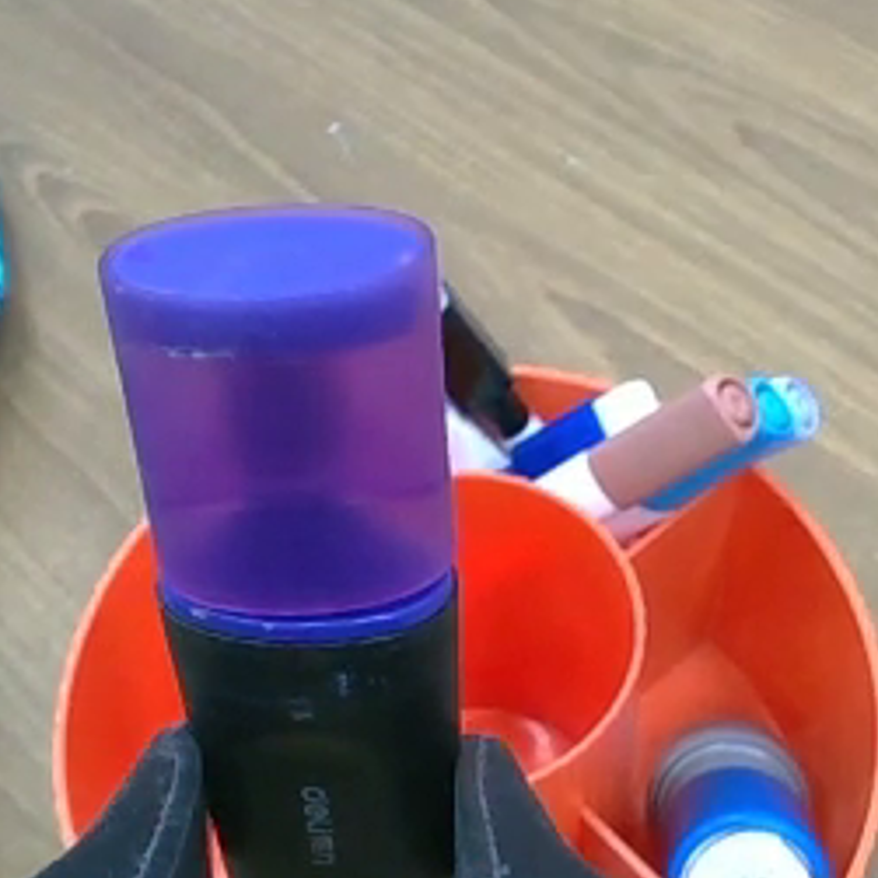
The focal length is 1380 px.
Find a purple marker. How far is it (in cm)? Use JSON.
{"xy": [274, 334], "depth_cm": 10.1}
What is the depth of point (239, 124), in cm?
47.3
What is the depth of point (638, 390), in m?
0.254
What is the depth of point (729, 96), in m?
0.457
